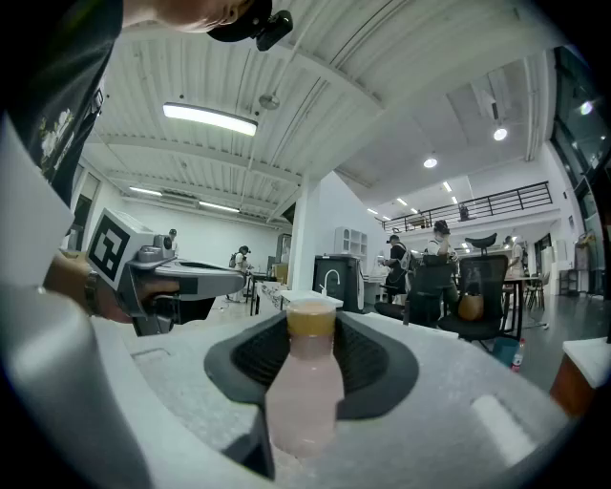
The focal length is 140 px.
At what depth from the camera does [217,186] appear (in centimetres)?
324.3

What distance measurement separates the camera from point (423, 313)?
1.197m

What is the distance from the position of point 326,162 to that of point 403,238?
17.826 ft

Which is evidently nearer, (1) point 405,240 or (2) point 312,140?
(2) point 312,140

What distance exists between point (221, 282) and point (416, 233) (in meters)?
6.713

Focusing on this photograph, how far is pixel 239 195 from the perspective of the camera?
3.683 metres

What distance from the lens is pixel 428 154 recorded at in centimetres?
419.0

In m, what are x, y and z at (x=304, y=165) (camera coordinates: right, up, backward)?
(-0.098, 1.339, -2.382)

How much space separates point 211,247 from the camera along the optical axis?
421.1 cm

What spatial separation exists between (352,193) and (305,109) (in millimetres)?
3161

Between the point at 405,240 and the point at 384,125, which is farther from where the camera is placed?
the point at 405,240

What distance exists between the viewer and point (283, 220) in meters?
5.050

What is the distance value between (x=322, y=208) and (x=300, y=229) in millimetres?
1337

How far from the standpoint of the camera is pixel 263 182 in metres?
3.047

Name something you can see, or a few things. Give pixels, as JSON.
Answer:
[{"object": "small pink bottle", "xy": [305, 382]}, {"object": "sink counter", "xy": [291, 297]}]

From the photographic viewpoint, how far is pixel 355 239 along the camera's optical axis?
3.675 m

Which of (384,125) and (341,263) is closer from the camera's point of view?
(384,125)

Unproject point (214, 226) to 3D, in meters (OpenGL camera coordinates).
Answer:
(-3.195, 0.478, -4.302)
